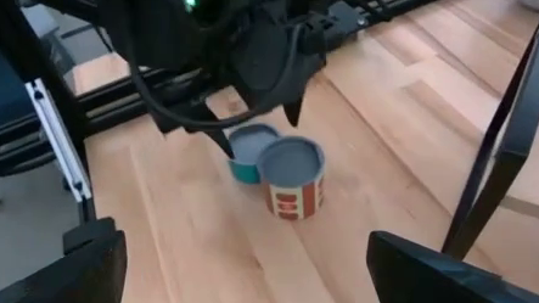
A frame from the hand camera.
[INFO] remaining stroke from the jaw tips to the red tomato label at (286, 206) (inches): 10.0
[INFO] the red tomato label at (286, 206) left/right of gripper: right
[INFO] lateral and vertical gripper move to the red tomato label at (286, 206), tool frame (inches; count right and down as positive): (2.2, 4.2)
